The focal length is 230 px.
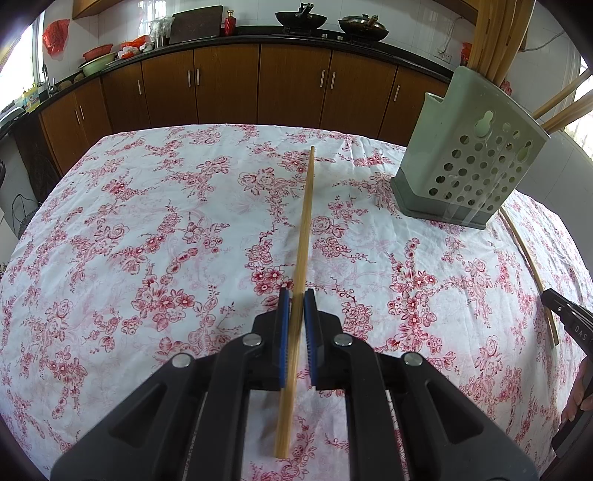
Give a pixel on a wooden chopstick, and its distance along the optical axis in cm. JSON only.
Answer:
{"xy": [305, 218], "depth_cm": 16.3}

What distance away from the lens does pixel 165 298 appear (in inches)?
4.60

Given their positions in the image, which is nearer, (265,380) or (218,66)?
(265,380)

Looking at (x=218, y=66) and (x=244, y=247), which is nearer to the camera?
(x=244, y=247)

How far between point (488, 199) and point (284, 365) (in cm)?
23.5

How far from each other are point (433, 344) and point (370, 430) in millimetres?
105

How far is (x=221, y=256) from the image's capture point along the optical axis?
0.140 meters

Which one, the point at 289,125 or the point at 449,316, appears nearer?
the point at 449,316

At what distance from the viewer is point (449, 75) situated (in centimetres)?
110.7

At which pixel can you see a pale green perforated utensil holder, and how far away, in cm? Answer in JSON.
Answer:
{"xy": [471, 162], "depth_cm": 13.6}

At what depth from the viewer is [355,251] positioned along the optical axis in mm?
154

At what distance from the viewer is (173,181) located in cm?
18.2

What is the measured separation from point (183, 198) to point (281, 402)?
6.37 inches

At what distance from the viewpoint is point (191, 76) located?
3.027 ft

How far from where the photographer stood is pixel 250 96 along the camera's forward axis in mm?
1062

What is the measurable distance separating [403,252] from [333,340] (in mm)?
111

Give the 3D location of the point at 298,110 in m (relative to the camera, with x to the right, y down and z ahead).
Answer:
(0.021, -0.739, 1.131)

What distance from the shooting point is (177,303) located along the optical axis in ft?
0.380

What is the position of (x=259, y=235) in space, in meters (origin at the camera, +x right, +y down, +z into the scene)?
(-0.024, -0.004, 0.154)

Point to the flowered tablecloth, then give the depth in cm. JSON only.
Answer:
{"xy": [148, 241], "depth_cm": 14.0}
